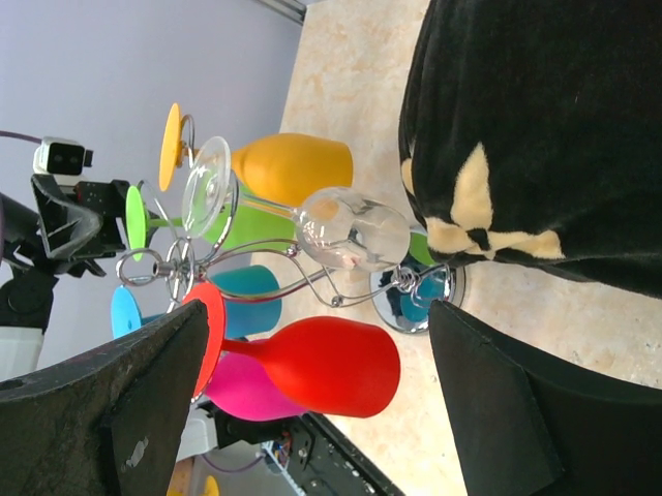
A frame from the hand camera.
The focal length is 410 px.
> What's the range from the camera to point (385, 182)? Give it in cm.
Somewhere near 60.5 centimetres.
> What's the range from the camera to point (393, 56)? Give it in cm.
Somewhere near 61.2 centimetres.
> What's the range from the camera to point (128, 373)? Give it in cm.
Somewhere near 8.7 centimetres.
> What's the range from the camera to point (229, 161)? Give it in cm.
Somewhere near 25.2 centimetres.
> What's the range from the camera to point (588, 44)? Give it in cm.
Somewhere near 22.4 centimetres.
